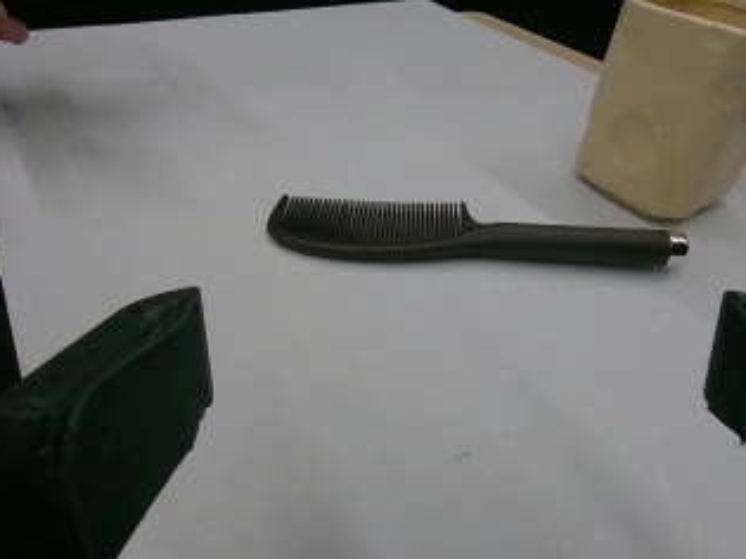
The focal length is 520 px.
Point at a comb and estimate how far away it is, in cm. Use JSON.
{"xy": [446, 230], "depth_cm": 26.9}
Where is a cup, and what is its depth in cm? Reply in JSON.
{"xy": [695, 103], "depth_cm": 25.8}
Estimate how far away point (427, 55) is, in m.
0.50
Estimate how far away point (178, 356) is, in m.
0.07
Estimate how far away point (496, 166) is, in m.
0.34
